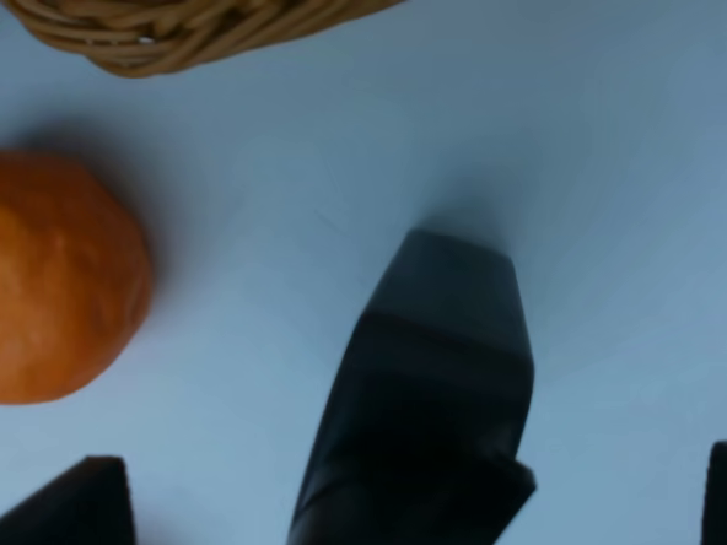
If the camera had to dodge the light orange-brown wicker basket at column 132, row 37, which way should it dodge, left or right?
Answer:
right
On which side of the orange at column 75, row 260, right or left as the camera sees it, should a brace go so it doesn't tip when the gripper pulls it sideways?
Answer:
right
